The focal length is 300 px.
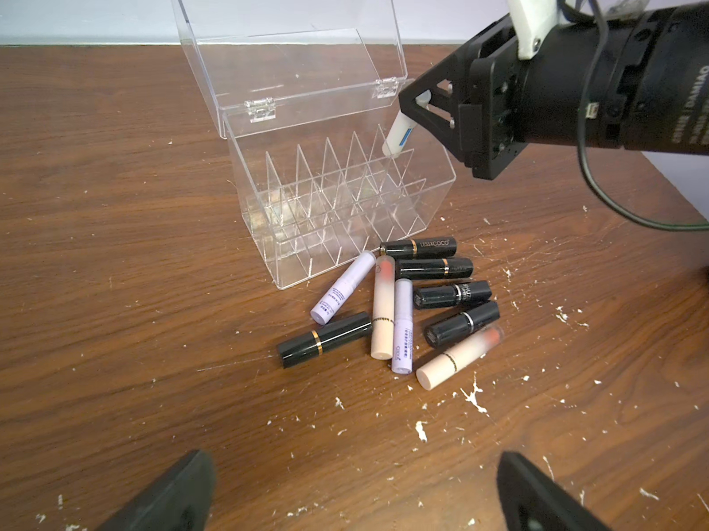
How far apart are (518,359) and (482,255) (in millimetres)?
112

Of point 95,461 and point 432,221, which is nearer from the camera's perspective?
point 95,461

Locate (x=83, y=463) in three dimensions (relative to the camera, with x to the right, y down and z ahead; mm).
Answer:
(-176, 120, 181)

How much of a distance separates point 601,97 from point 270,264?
24.0 cm

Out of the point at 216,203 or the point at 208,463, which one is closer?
the point at 208,463

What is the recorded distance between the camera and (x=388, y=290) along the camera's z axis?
0.904ft

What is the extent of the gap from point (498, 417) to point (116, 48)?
58.5cm

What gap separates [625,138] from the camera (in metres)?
0.157

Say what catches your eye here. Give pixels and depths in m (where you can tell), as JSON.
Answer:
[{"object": "desk", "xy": [64, 230], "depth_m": 0.258}, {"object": "lid", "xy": [294, 60]}, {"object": "white lipstick", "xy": [399, 133], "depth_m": 0.289}, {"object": "organizer", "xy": [329, 230]}]

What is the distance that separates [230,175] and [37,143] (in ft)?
0.593

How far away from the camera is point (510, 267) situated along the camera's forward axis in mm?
344

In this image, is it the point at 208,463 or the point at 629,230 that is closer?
the point at 208,463

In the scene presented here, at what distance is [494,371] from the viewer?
0.275 metres

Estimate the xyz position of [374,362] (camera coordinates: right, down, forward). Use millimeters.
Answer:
(17, 80, 255)

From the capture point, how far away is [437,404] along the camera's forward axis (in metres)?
0.248

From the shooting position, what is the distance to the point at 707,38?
12.9 centimetres

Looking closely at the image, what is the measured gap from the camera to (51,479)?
0.571 ft

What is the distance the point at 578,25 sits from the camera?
6.56 inches
